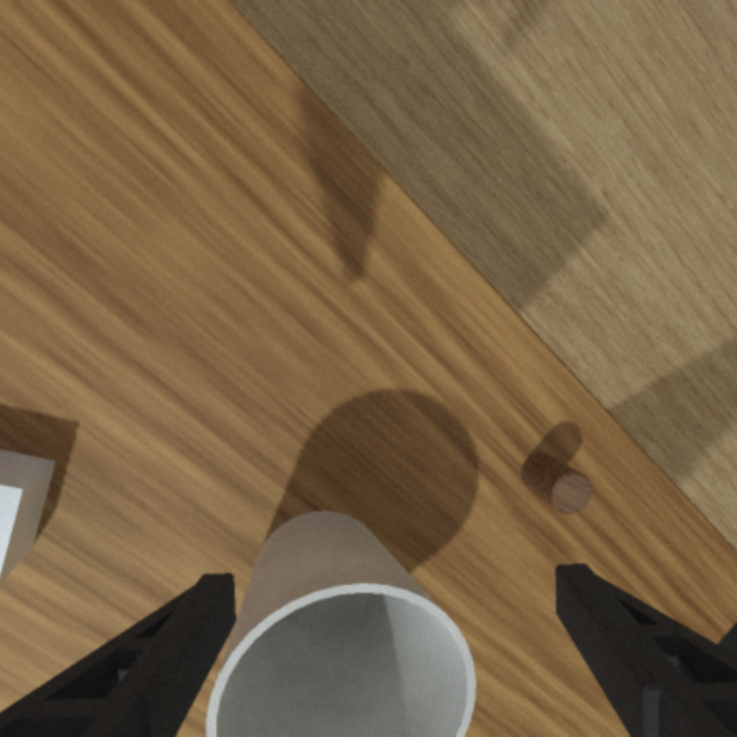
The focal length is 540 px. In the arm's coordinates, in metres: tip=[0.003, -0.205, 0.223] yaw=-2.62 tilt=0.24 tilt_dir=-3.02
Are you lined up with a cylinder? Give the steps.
Cylinder: pixel (556, 482)
Going straight down, the gripper lands at: (321, 424)
Offset right in the picture ≈ 0.104 m
Offset up in the picture ≈ -0.029 m
Picture right, in the arm's axes = (cos(yaw), sin(yaw)) = (cos(-2.62), sin(-2.62)) = (-0.867, -0.498)
Picture up, in the arm's axes = (-sin(yaw), cos(yaw)) = (0.498, -0.867)
Move = offset right × picture right + offset up × picture up = 0.104 × (-0.867, -0.498) + (-0.029) × (0.498, -0.867) = (-0.105, -0.027) m
Goal = tip + move = (0.003, -0.205) + (-0.105, -0.027) = (-0.102, -0.232) m
Length of the move = √((-0.105)² + (-0.027)²) = 0.108 m
Lined up (within 0.02 m)? 0.108 ≥ 0.02, so no
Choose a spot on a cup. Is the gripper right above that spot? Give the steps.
Cup: pixel (340, 644)
Going straight down, the gripper lands at: (321, 424)
Offset right in the picture ≈ 0.002 m
Offset up in the picture ≈ -0.103 m
Picture right, in the arm's axes = (cos(yaw), sin(yaw)) = (cos(-2.62), sin(-2.62)) = (-0.867, -0.498)
Picture up, in the arm's axes = (-sin(yaw), cos(yaw)) = (0.498, -0.867)
Move = offset right × picture right + offset up × picture up = 0.002 × (-0.867, -0.498) + (-0.103) × (0.498, -0.867) = (-0.053, 0.088) m
Goal = tip + move = (0.003, -0.205) + (-0.053, 0.088) = (-0.050, -0.117) m
Length of the move = √((-0.053)² + 0.088²) = 0.103 m
Lined up (within 0.02 m)? 0.103 ≥ 0.02, so no
